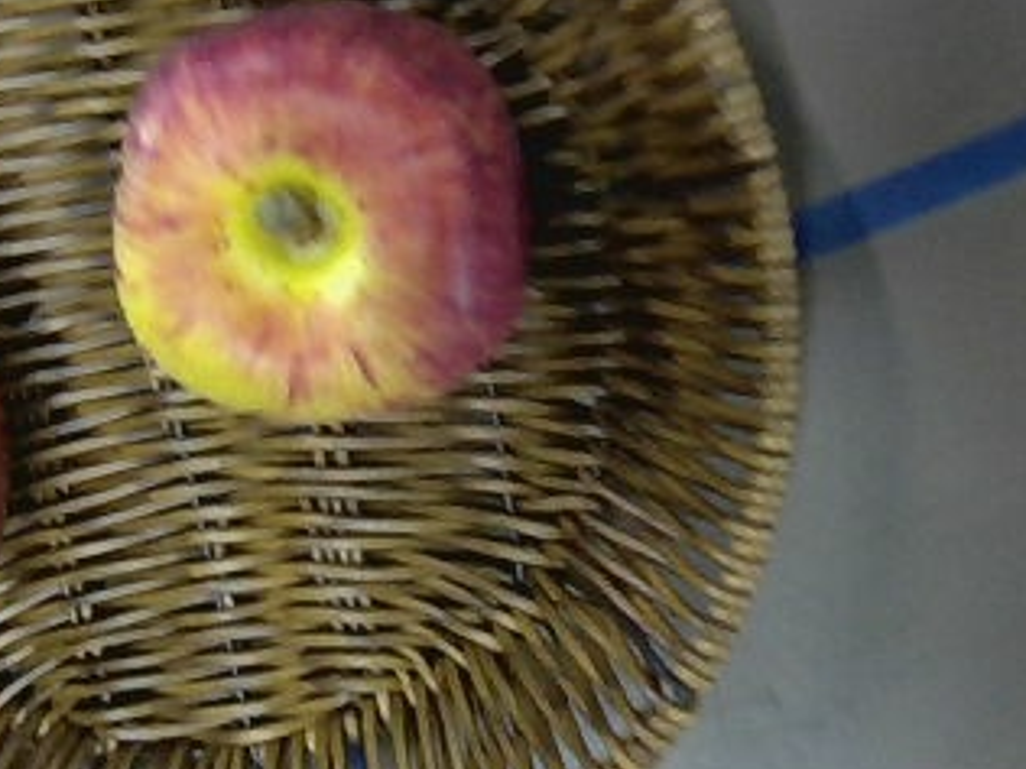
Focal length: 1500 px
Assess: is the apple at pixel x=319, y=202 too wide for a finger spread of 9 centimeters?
No
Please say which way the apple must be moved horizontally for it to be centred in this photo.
Right
